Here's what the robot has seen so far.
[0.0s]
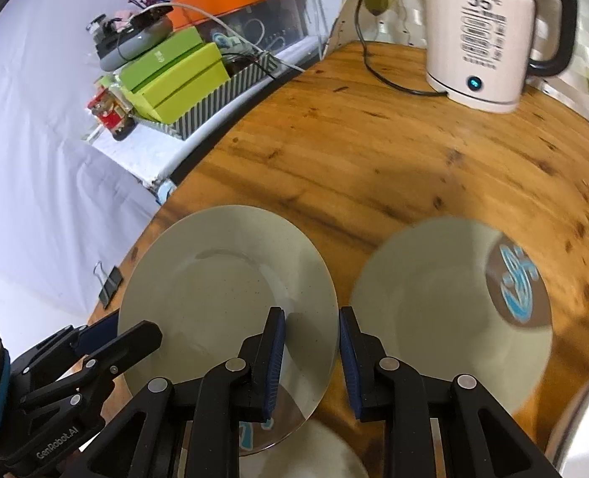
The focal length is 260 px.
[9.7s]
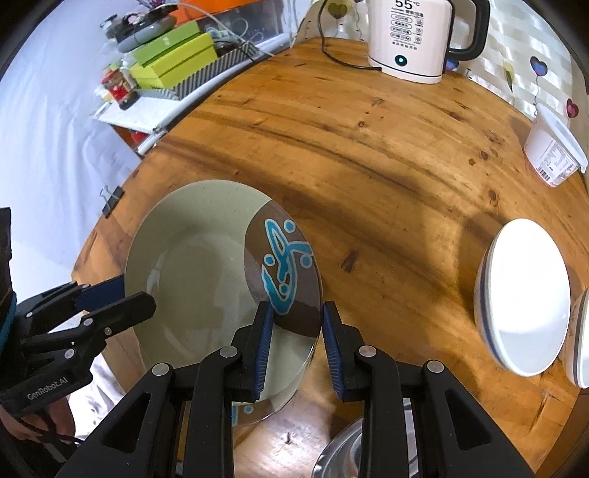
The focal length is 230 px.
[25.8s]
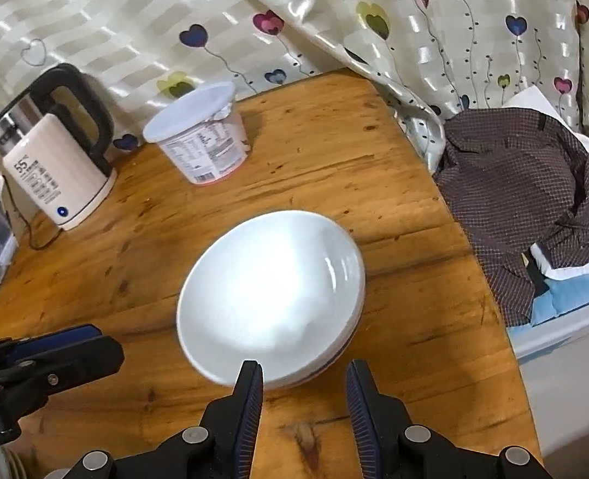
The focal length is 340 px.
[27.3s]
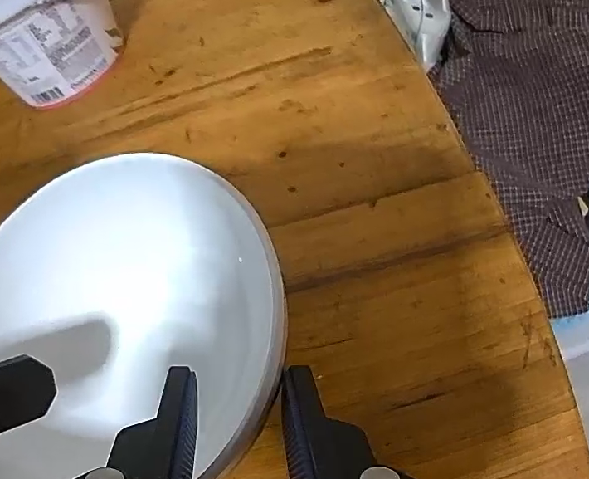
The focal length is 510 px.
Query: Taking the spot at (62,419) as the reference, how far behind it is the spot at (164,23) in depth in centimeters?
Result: 18.9cm behind.
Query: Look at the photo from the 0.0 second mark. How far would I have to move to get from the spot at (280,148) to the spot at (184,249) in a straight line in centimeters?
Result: ~16.8cm
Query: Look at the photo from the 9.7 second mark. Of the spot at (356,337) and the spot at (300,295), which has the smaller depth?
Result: The spot at (356,337) is closer.
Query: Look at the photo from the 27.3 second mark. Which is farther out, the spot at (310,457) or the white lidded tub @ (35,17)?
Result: The white lidded tub @ (35,17) is the farther one.
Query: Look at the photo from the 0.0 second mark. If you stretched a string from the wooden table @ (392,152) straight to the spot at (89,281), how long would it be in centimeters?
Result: It comes to 127.8cm.
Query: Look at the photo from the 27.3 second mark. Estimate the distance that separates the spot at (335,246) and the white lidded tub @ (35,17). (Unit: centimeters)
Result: Roughly 22.2cm.
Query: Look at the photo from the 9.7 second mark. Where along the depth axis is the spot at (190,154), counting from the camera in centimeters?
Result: It's roughly 25.8cm from the lens.
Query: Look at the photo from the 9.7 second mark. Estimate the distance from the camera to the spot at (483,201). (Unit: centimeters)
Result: Looks like 17.3cm.
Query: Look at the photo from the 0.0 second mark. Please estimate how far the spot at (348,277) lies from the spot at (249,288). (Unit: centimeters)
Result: Just about 7.8cm.
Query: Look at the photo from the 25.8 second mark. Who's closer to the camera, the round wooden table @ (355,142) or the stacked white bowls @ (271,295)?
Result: It looks like the stacked white bowls is nearer.
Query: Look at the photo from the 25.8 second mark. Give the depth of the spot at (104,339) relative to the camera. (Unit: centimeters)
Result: About 13.4cm.
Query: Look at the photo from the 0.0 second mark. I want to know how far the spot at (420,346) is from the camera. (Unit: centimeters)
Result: 14.2cm, roughly.
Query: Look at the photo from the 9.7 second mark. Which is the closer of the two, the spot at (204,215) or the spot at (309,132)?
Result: Looks like the spot at (204,215).
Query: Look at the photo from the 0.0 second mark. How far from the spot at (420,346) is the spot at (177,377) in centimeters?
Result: 15.6cm or so.
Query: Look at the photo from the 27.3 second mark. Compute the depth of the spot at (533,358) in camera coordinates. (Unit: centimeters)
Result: Its depth is about 16.9cm.
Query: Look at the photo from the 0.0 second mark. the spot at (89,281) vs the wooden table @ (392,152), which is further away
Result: The spot at (89,281) is further.
